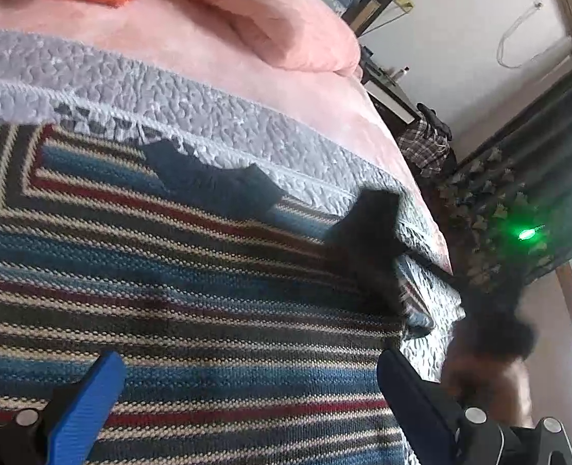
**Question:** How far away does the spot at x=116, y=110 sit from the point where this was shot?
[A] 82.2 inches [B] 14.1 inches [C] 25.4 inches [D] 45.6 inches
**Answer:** B

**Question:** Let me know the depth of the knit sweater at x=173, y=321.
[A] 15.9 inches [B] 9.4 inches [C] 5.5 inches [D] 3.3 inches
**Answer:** B

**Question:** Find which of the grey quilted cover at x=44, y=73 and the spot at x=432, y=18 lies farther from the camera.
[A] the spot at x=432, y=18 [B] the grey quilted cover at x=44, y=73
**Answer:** A

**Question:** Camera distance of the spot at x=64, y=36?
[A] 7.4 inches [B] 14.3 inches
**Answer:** B

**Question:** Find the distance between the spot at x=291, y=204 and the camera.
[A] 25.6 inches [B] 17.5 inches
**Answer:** B

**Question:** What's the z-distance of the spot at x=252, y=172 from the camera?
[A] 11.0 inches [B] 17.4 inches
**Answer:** B

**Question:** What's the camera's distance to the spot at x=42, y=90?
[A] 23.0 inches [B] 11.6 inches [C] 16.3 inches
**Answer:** B

